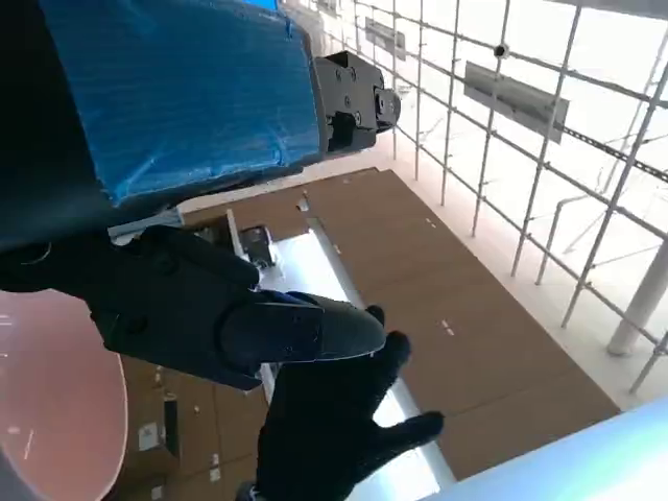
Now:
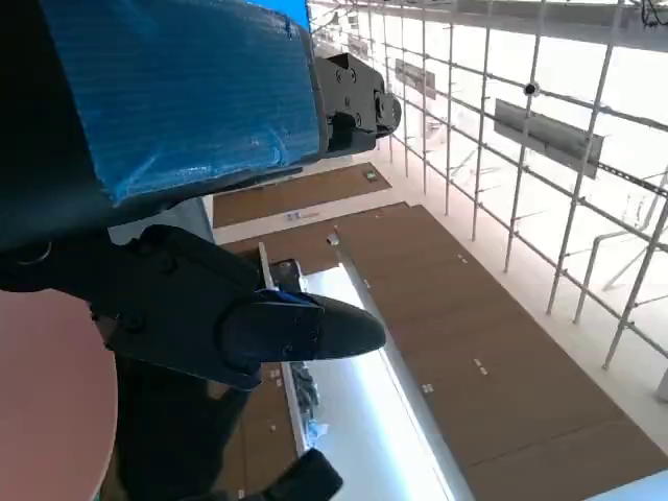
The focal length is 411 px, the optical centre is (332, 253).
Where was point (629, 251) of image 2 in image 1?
[589, 214]
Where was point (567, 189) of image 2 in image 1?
[533, 154]
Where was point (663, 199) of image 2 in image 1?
[623, 164]
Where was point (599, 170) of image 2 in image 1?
[564, 135]
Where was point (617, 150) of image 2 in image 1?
[581, 114]
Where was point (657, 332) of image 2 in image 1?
[611, 291]
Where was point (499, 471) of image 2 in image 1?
[464, 425]
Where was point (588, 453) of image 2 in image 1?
[545, 405]
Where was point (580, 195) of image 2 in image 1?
[545, 160]
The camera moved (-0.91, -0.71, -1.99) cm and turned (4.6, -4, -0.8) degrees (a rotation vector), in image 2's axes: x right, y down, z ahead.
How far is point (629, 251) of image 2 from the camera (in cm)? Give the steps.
Match in image 1: (589, 214)
Lens distortion: small
Corrected for the turn = (589, 214) rotated by (-4.6, 4, 0.8) degrees = (630, 250)
Parallax in x = 630 - 629 = 1 px, too small to triangulate
Estimated depth: about 289.4 cm
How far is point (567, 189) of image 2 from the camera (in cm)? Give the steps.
Match in image 1: (533, 154)
Lens distortion: small
Corrected for the turn = (533, 154) rotated by (-4.6, 4, 0.8) degrees = (567, 188)
Parallax in y = 188 - 189 = -1 px, too small to triangulate
Estimated depth: about 333.4 cm
